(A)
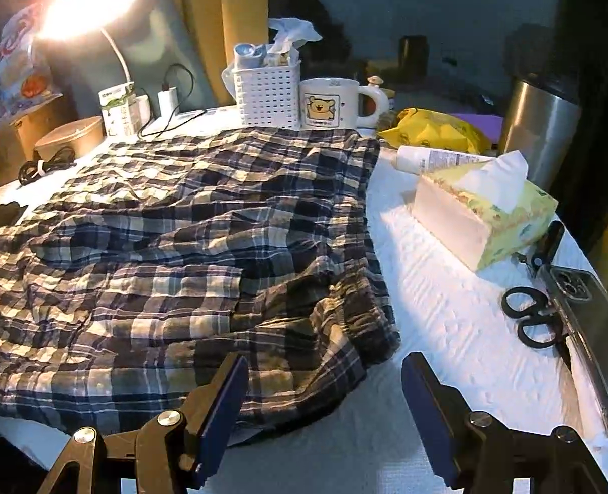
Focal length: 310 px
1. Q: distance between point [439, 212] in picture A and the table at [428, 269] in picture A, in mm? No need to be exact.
Approx. 55 mm
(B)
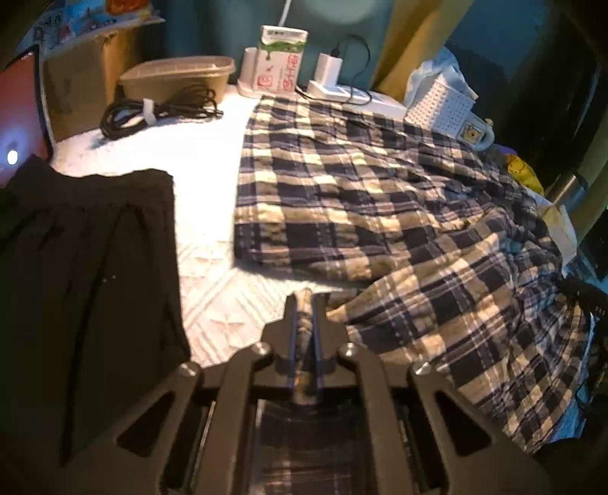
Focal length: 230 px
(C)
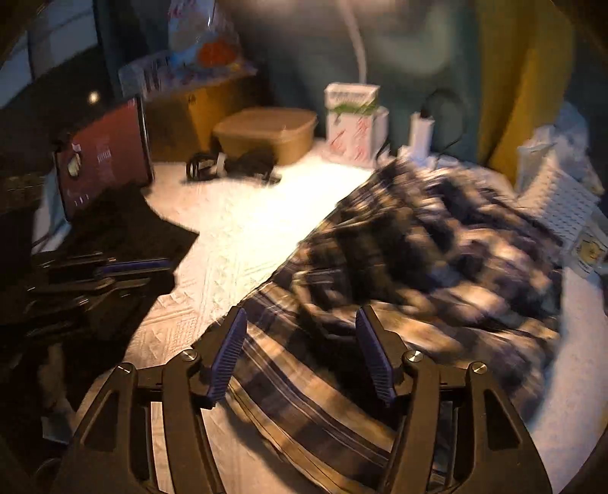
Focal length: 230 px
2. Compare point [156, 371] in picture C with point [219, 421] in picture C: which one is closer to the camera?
Point [156, 371] in picture C
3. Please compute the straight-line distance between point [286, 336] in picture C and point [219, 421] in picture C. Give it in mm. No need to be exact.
Approx. 86 mm
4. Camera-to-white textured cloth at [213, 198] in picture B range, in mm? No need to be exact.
Approx. 162 mm
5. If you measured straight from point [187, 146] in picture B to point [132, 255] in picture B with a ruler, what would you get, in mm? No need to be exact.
Approx. 140 mm
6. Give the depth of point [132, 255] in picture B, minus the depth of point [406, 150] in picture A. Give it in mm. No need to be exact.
-254 mm
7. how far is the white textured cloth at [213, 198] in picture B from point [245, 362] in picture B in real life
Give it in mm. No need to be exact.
Approx. 127 mm
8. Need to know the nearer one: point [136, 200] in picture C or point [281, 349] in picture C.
Point [281, 349] in picture C
